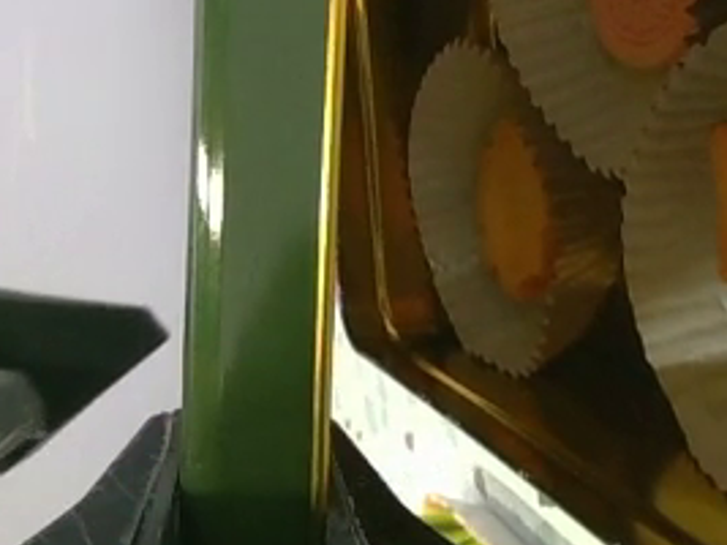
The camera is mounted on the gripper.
The surface at (44, 483) lies at roughly 76 centimeters from the camera.
The direct distance between the surface at (243, 252) and the surface at (44, 483) works out to 71 centimeters.
From the camera's viewpoint, the farther of the surface at (148, 347) and the surface at (570, 450) is the surface at (148, 347).
Comparing how far the surface at (249, 167) and the surface at (540, 519) are from the camera, the nearer is the surface at (249, 167).
